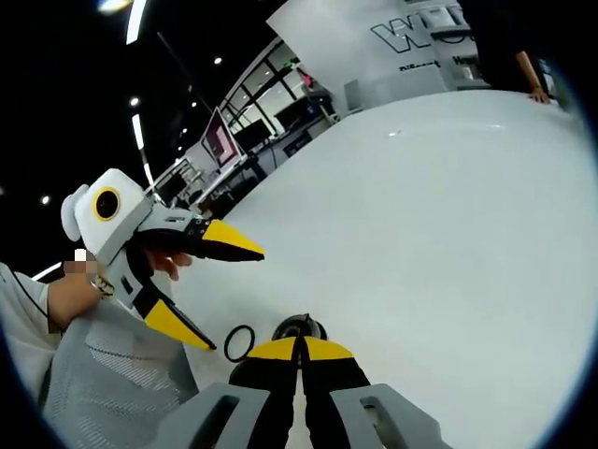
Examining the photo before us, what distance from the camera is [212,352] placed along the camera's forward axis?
0.189 metres

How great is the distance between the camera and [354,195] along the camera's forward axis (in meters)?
0.270

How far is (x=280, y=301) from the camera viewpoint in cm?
19.6

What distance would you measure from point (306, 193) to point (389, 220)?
8.17 inches

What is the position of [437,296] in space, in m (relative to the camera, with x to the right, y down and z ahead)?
(0.096, 0.039, 0.110)

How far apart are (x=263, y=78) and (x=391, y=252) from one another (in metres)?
4.128

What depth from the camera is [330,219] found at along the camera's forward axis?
0.851ft

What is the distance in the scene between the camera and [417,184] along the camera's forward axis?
208 mm

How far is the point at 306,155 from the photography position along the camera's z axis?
2.121 ft

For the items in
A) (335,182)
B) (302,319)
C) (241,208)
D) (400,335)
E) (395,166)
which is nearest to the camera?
(400,335)

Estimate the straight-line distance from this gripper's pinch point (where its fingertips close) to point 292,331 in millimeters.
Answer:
16

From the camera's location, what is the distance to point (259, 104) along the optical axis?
10.853ft

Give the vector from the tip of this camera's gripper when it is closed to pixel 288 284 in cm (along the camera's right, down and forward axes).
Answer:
(-1.7, -1.4, 8.5)

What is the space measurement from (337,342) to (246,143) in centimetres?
270.0

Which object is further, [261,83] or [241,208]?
[261,83]

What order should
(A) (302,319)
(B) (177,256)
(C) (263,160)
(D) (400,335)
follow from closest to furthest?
(D) (400,335), (A) (302,319), (B) (177,256), (C) (263,160)

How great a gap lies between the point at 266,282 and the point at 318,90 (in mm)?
2468

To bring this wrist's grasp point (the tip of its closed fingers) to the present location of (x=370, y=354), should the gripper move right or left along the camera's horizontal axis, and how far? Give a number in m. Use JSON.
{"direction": "right", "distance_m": 0.043}

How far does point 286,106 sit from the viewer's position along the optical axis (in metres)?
3.072

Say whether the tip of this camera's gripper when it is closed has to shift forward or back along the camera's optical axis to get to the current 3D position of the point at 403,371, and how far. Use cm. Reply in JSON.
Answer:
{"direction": "back", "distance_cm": 3.6}

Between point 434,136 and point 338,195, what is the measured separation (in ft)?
0.778

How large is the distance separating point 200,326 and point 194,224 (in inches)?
6.99

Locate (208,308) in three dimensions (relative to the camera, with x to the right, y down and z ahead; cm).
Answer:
(-13.9, 10.2, 26.4)

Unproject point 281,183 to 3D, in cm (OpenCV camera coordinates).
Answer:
(-5.2, -15.6, 52.5)

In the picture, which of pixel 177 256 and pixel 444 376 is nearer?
pixel 444 376

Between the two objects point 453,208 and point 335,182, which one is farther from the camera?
point 335,182

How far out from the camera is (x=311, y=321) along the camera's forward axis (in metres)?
0.140
